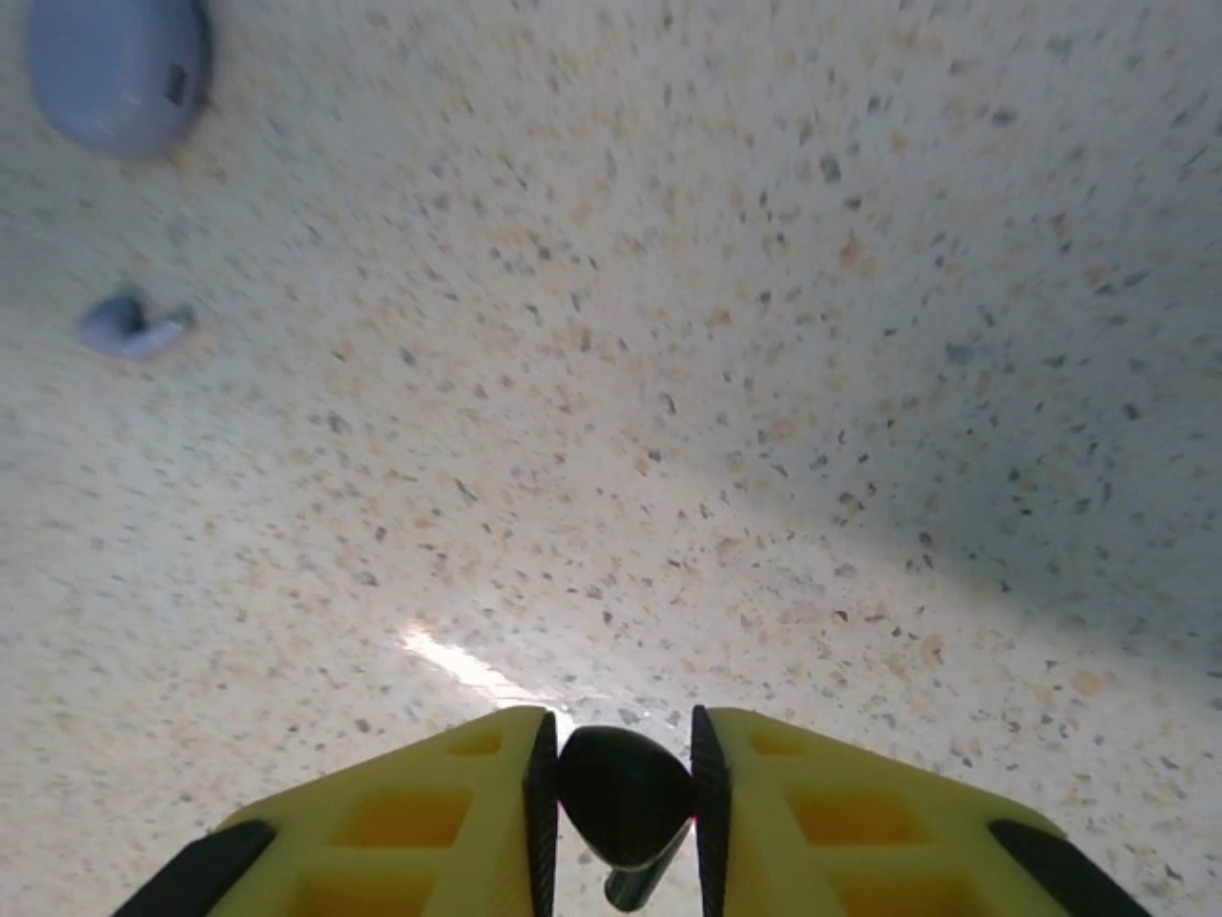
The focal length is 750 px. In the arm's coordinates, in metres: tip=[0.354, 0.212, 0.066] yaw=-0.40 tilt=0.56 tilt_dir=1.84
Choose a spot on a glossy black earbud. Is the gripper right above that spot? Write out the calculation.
Glossy black earbud: pixel (621, 789)
Where the gripper would land: (624, 743)
Offset right in the image ≈ 0.002 m
Offset up in the image ≈ -0.002 m
Image right, in the arm's axes = (cos(yaw), sin(yaw)) = (cos(-0.40), sin(-0.40)) = (0.921, -0.389)
Image up, in the arm's axes = (-sin(yaw), cos(yaw)) = (0.389, 0.921)
Move = offset right · image right + offset up · image up = 0.002 · (0.921, -0.389) + (-0.002) · (0.389, 0.921) = (0.001, -0.003) m
Goal = tip + move = (0.354, 0.212) + (0.001, -0.003) = (0.355, 0.209) m
Distance to move = √(0.001² + (-0.003)²) = 0.003 m
Lined up (within 0.02 m)? 0.003 < 0.02, so yes
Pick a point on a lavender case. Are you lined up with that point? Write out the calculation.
Lavender case: pixel (111, 65)
Where the gripper would land: (624, 743)
Offset right in the image ≈ -0.144 m
Offset up in the image ≈ 0.128 m
Image right, in the arm's axes = (cos(yaw), sin(yaw)) = (cos(-0.40), sin(-0.40)) = (0.921, -0.389)
Image up, in the arm's axes = (-sin(yaw), cos(yaw)) = (0.389, 0.921)
Move = offset right · image right + offset up · image up = -0.144 · (0.921, -0.389) + 0.128 · (0.389, 0.921) = (-0.083, 0.174) m
Goal = tip + move = (0.354, 0.212) + (-0.083, 0.174) = (0.271, 0.386) m
Distance to move = √((-0.083)² + 0.174²) = 0.193 m
Lined up (within 0.02 m)? 0.193 ≥ 0.02, so no
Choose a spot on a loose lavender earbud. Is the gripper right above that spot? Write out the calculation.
Loose lavender earbud: pixel (130, 325)
Where the gripper would land: (624, 743)
Offset right in the image ≈ -0.162 m
Offset up in the image ≈ 0.070 m
Image right, in the arm's axes = (cos(yaw), sin(yaw)) = (cos(-0.40), sin(-0.40)) = (0.921, -0.389)
Image up, in the arm's axes = (-sin(yaw), cos(yaw)) = (0.389, 0.921)
Move = offset right · image right + offset up · image up = -0.162 · (0.921, -0.389) + 0.070 · (0.389, 0.921) = (-0.122, 0.127) m
Goal = tip + move = (0.354, 0.212) + (-0.122, 0.127) = (0.232, 0.339) m
Distance to move = √((-0.122)² + 0.127²) = 0.176 m
Lined up (within 0.02 m)? 0.176 ≥ 0.02, so no
